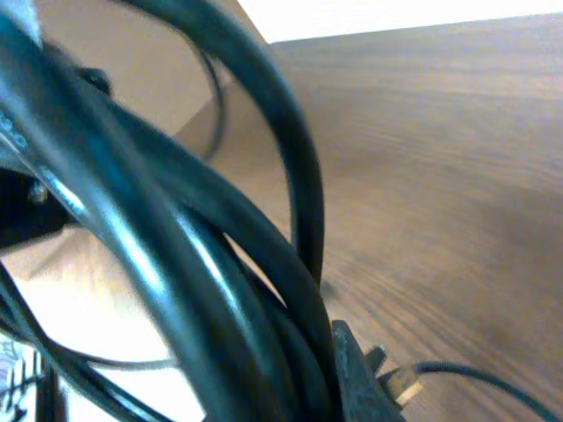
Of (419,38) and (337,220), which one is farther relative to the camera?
(419,38)

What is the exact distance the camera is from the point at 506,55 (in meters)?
0.417

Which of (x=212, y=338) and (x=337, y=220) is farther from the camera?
(x=337, y=220)

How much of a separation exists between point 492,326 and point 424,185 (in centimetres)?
15.7

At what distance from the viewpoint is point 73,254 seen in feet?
2.686

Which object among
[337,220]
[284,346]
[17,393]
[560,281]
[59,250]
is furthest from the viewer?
[59,250]

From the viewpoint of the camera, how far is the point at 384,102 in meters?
0.502

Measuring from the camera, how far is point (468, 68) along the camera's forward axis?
0.442m

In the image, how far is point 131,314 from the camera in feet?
1.739

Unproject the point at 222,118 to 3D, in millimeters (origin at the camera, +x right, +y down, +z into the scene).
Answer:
(-125, -198, 828)

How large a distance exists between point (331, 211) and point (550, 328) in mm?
239

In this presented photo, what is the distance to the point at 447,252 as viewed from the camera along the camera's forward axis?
0.998ft

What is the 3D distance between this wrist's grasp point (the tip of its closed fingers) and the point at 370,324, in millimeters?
228

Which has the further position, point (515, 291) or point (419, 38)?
point (419, 38)

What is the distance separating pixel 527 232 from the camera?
27.3 centimetres

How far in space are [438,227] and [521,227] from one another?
6.6cm

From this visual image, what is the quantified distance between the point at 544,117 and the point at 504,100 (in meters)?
0.054

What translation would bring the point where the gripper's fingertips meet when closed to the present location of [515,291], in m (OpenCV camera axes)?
(0.156, 0.022, 0.158)

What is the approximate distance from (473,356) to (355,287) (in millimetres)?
115

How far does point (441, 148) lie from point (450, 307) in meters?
0.180

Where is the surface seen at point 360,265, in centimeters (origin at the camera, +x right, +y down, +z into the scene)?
(7.4, 5.1, 35.0)

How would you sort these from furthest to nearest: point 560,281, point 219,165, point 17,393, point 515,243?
1. point 219,165
2. point 17,393
3. point 515,243
4. point 560,281

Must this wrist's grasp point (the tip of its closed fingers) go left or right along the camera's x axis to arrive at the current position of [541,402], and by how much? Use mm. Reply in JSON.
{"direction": "right", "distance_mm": 142}

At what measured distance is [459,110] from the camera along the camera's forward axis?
404 mm

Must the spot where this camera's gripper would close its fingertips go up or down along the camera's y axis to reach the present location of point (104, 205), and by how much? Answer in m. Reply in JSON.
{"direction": "up", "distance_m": 0.035}

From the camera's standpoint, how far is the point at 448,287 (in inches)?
11.20

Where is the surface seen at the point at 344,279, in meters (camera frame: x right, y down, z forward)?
(0.059, 0.064, 0.351)
